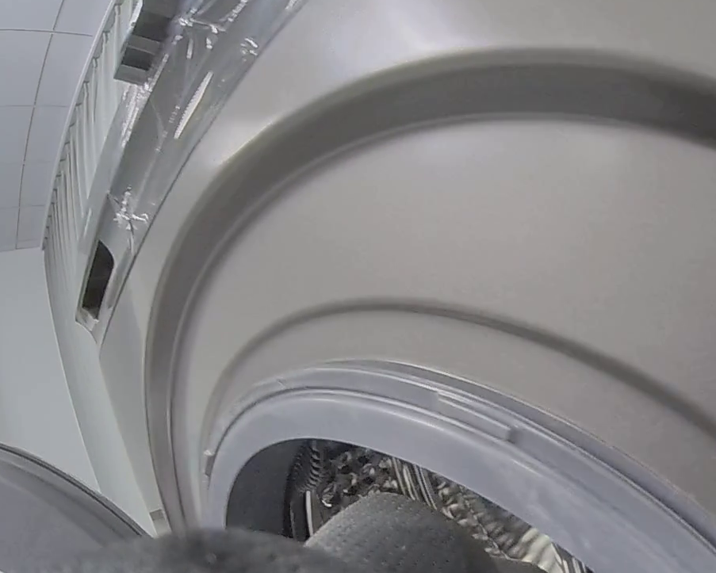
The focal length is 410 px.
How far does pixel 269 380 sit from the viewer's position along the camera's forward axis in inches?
5.76

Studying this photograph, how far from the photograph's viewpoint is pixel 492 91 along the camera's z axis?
0.078 meters

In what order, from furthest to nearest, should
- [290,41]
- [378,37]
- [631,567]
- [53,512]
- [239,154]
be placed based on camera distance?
[53,512] > [239,154] > [290,41] > [378,37] > [631,567]

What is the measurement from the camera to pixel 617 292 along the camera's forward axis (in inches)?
2.65

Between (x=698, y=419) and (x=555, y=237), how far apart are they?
4.4cm

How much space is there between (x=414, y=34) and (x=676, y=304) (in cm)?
7.5

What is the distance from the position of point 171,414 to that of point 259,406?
0.131m

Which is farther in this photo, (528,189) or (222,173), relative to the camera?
(222,173)

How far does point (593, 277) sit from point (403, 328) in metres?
0.050

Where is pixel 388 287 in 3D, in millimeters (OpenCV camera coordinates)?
(8, 0, 109)

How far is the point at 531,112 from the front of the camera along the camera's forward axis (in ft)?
0.245

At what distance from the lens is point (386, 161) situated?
0.104 meters

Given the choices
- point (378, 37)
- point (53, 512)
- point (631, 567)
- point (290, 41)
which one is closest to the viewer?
point (631, 567)

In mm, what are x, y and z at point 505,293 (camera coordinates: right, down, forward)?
(31, 1, 85)

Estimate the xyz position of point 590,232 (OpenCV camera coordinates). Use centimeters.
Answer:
(4.2, -1.2, 7.0)

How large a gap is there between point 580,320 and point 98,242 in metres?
0.283

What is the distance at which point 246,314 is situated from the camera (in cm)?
16.3

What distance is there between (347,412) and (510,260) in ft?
0.200

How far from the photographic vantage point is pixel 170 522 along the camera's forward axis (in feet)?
0.922

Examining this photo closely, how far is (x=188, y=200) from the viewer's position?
162mm

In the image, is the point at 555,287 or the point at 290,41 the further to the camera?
the point at 290,41

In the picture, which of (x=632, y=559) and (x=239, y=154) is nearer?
(x=632, y=559)

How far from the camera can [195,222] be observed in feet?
0.534
